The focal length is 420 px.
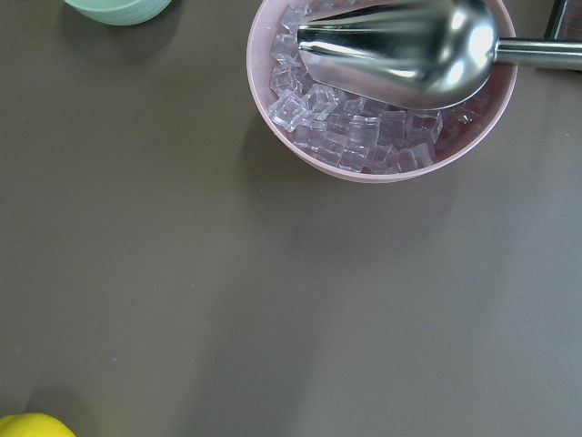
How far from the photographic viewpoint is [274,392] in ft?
1.192

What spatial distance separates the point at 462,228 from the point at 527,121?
12.0 centimetres

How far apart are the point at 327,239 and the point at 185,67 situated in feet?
0.755

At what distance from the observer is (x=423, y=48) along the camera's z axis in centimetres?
30.1

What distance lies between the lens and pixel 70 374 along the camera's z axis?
381 mm

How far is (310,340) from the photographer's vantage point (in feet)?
1.212

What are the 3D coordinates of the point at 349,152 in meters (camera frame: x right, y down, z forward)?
(0.047, -0.053, 0.345)

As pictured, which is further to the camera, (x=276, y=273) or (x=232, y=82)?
(x=232, y=82)

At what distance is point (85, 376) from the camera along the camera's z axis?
380 mm

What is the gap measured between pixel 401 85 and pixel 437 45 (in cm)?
3.6

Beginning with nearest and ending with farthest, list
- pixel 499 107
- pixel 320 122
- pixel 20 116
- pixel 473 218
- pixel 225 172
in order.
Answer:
1. pixel 499 107
2. pixel 320 122
3. pixel 473 218
4. pixel 225 172
5. pixel 20 116

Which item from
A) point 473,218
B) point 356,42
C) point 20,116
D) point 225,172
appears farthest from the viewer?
point 20,116

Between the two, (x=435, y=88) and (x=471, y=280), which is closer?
(x=435, y=88)

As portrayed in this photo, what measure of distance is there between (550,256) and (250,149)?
0.287 meters

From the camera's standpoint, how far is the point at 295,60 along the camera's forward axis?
1.160 ft

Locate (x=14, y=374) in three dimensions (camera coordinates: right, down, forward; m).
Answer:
(-0.256, 0.145, 0.385)

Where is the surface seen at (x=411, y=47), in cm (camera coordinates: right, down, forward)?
(8.6, -12.2, 30.4)

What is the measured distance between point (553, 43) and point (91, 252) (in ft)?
1.364

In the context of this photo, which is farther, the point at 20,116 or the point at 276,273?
the point at 20,116

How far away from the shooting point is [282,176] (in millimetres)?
401

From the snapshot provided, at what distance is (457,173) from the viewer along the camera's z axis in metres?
0.387

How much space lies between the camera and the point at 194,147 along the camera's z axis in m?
0.415

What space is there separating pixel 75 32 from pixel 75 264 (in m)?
0.252
